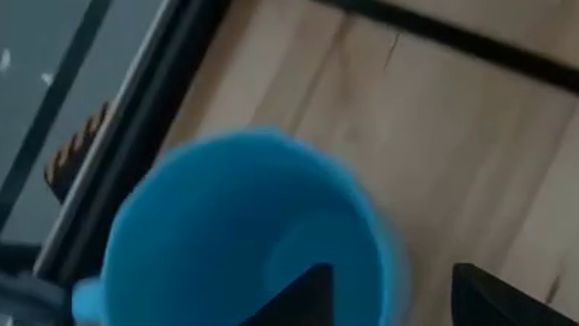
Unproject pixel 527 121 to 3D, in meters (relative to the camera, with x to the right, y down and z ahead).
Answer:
(0.099, -0.018, 0.197)

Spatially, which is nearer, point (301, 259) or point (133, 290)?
point (133, 290)

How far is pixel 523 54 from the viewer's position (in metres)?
0.203

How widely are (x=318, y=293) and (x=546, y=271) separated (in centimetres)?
13.6

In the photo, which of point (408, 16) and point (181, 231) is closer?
point (181, 231)

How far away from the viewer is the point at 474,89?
208 mm

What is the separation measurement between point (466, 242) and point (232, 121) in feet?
0.407

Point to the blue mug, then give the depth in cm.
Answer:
(239, 268), 18.7 cm

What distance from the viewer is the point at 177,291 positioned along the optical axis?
0.517ft

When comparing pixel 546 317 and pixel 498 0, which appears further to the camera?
pixel 498 0

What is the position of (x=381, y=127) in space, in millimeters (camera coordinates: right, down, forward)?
(41, -16, 220)

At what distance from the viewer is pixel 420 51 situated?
0.723ft

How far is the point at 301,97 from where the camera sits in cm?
23.7

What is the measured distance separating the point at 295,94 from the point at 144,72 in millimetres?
72

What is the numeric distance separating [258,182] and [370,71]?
0.298ft

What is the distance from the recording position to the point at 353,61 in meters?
0.231

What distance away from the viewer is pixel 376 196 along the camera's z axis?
21.4cm

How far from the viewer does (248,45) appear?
0.254 metres
